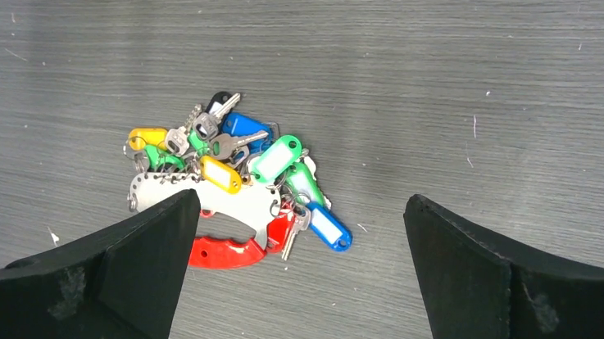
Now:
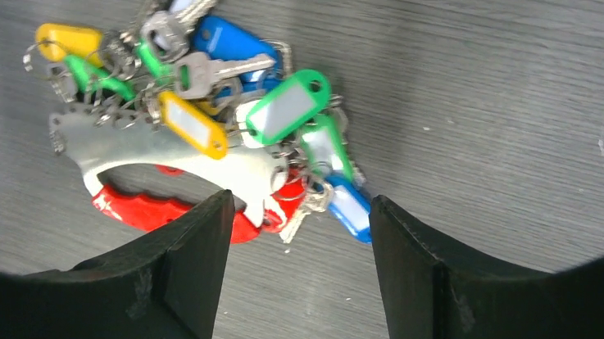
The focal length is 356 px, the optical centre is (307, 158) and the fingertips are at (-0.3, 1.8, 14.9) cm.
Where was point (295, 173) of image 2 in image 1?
[286, 204]
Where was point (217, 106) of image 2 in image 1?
[236, 163]
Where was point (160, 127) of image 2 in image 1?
[200, 180]
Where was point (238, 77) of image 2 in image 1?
[247, 145]
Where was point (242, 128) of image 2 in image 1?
[250, 174]
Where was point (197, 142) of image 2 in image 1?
[223, 185]
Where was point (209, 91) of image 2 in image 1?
[230, 154]
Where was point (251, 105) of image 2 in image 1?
[255, 159]
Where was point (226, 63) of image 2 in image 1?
[241, 137]
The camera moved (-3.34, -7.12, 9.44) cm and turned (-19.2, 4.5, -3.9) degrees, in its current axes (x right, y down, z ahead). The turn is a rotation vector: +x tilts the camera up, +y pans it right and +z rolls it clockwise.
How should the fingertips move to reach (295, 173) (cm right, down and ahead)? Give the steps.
Same point in image 1: (286, 204)
Lens distortion: small
Without the rotation = (286, 204) rotated by (19.2, -4.5, 3.9) degrees = (258, 81)
Disparity in y = 81 - 173 = -92 px
Pixels from centre = 81 - 158 = -77 px
Depth = (focal length * move down - pixels from centre * move ahead) / disparity = (356 * (-7.12) - (-77) * 9.44) / (-92) = (-2534.72 - (-726.88)) / (-92) = -1807.84 / (-92) = 19.7 cm
Right of the camera = (x - centre x) * depth / focal length = (295 - 307) * 19.7 / 356 = -0.7 cm
Down from the camera = (y - centre y) * depth / focal length = (173 - 158) * 19.7 / 356 = 0.8 cm
From the fingertips = (right, down, depth) - fingertips = (-0.7, 0.8, 19.7) - (-0.3, 1.8, 14.9) = (-0.4, -1.0, 4.8) cm
Between the fingers? no
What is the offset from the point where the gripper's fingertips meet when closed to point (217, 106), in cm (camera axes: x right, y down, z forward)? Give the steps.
Same point in image 1: (236, 163)
Lens distortion: small
Without the rotation = (236, 163) rotated by (19.2, -4.5, 3.9) degrees = (205, 32)
Disparity in y = 32 - 106 = -74 px
Pixels from centre = 32 - 158 = -126 px
Depth = (focal length * move down - pixels from centre * move ahead) / disparity = (356 * (-7.12) - (-126) * 9.44) / (-74) = (-2534.72 - (-1189.44)) / (-74) = -1345.28 / (-74) = 18.2 cm
Right of the camera = (x - centre x) * depth / focal length = (217 - 307) * 18.2 / 356 = -4.6 cm
Down from the camera = (y - centre y) * depth / focal length = (106 - 158) * 18.2 / 356 = -2.7 cm
From the fingertips = (right, down, depth) - fingertips = (-4.6, -2.7, 18.2) - (-0.3, 1.8, 14.9) = (-4.3, -4.5, 3.3) cm
Between the fingers? no
